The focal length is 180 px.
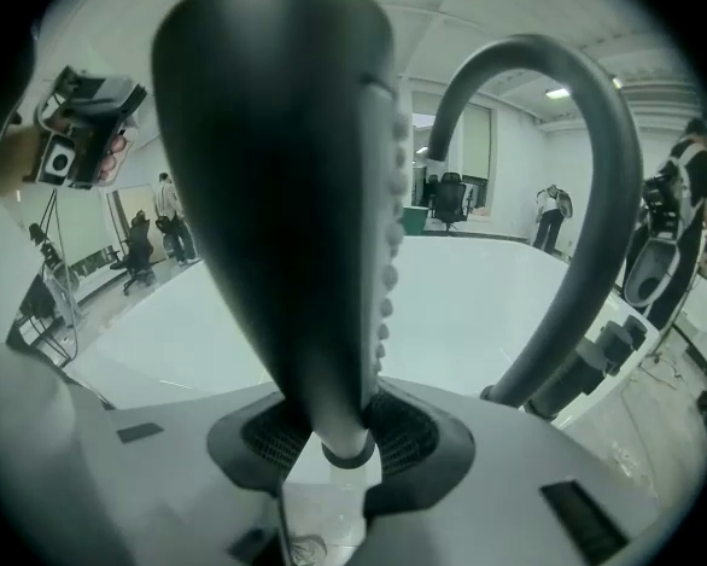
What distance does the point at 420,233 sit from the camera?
2.659 meters

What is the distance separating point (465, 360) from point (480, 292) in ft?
0.976

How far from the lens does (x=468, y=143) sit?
2.418 m

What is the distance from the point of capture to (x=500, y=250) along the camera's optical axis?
68.6 centimetres

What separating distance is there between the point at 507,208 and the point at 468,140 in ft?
4.758

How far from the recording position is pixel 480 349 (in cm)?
66.1

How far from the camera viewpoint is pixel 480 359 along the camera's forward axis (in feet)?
2.072

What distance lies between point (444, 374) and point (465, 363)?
4.19 inches

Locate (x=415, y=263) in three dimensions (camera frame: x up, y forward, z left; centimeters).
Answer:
(7.6, 70.1, -24.5)

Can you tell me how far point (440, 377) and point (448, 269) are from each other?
42.2 cm

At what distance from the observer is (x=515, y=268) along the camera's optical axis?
0.683 m

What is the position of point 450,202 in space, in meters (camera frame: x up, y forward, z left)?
(1.305, 2.632, -1.571)

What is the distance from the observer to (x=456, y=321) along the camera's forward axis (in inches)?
28.57

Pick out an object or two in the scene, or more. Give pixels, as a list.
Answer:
- spout [614,181]

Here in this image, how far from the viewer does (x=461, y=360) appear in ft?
2.097
